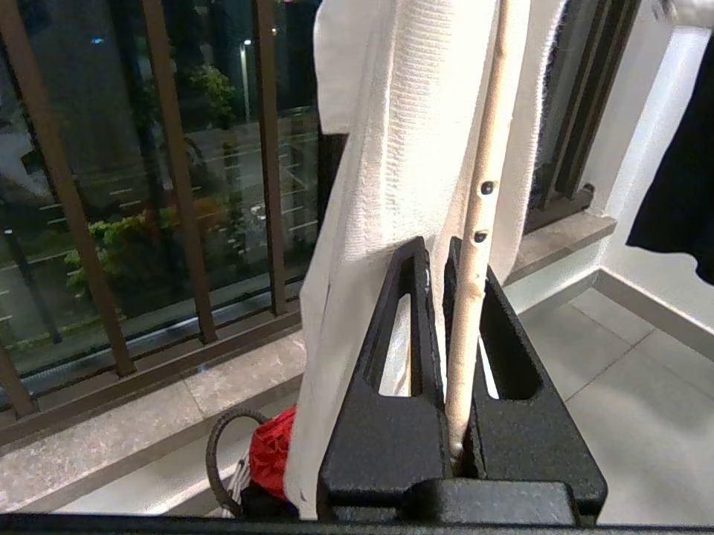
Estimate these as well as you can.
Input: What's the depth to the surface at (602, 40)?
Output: 1.026 m
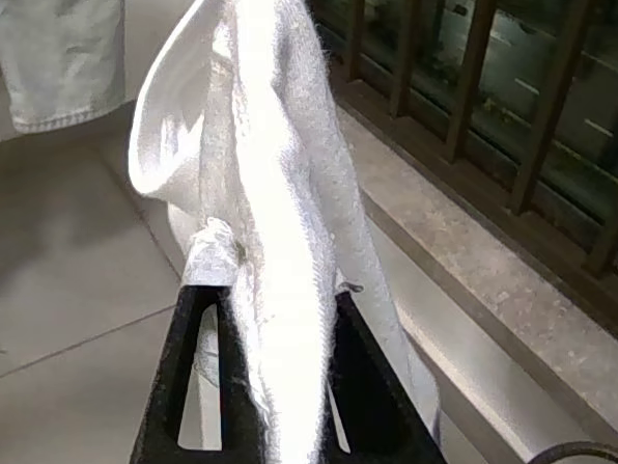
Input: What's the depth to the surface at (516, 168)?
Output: 0.948 m
